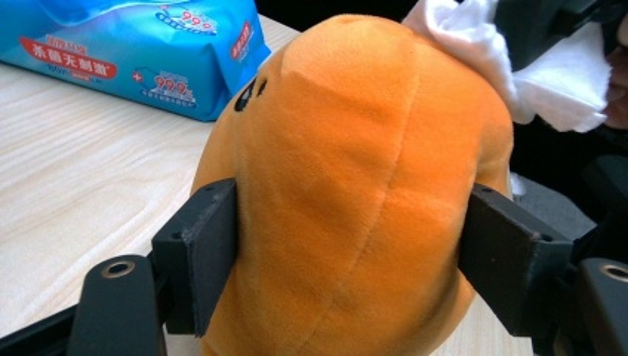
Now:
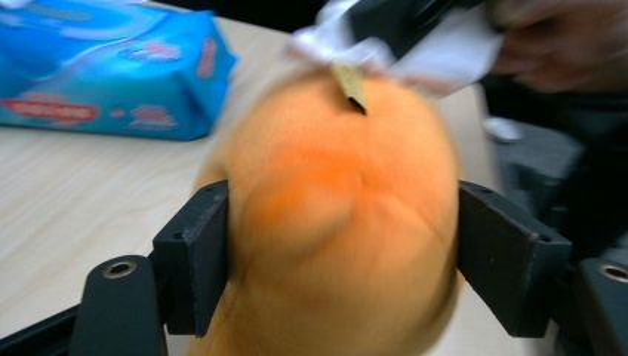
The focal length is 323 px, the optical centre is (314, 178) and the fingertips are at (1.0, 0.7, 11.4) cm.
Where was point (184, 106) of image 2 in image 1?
[210, 83]
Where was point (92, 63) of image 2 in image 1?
[125, 18]
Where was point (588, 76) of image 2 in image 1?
out of view
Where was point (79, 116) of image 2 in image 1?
[98, 72]
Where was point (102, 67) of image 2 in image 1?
[135, 25]
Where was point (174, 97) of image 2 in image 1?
[202, 71]
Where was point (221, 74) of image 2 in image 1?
[253, 63]
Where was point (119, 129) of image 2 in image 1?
[136, 94]
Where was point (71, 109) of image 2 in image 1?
[91, 62]
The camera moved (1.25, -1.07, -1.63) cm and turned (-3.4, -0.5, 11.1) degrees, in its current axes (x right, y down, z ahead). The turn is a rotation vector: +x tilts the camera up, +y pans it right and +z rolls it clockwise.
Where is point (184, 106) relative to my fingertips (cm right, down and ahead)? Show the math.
In image 1: (210, 83)
Lens distortion: small
With the camera's turn undone = (210, 83) rotated by (3.4, 0.5, -11.1) degrees = (193, 84)
Parallax in y = 84 - 106 = -22 px
Pixels from centre = 84 - 178 = -94 px
Depth = (focal length × move down - pixels from centre × move ahead) / parallax = (323 × (-1.07) - (-94) × (-1.63)) / (-22) = (-345.61 - 153.22) / (-22) = -498.83 / (-22) = 22.7 cm
Right of the camera = (x - centre x) × depth / focal length = (184 - 314) × 22.7 / 323 = -9.1 cm
Down from the camera = (y - centre y) × depth / focal length = (106 - 178) × 22.7 / 323 = -5.1 cm
Offset = (right, down, depth) - fingertips = (-9.1, -5.1, 22.7) - (1.0, 0.7, 11.4) = (-10.1, -5.8, 11.3) cm
If I closed now, would that point be between the fingertips? no
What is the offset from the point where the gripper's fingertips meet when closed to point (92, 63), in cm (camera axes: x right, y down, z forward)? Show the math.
In image 1: (125, 18)
Lens distortion: small
With the camera's turn undone = (125, 18) rotated by (3.4, 0.5, -11.1) degrees = (94, 35)
Parallax in y = 35 - 63 = -28 px
Pixels from centre = 35 - 178 = -143 px
Depth = (focal length × move down - pixels from centre × move ahead) / parallax = (323 × (-1.07) - (-143) × (-1.63)) / (-28) = (-345.61 - 233.09) / (-28) = -578.7 / (-28) = 20.7 cm
Right of the camera ≈ -14.4 cm
Down from the camera ≈ -7.5 cm
Offset = (right, down, depth) - fingertips = (-14.4, -7.5, 20.7) - (1.0, 0.7, 11.4) = (-15.4, -8.2, 9.3) cm
If I closed now, would that point be between the fingertips? no
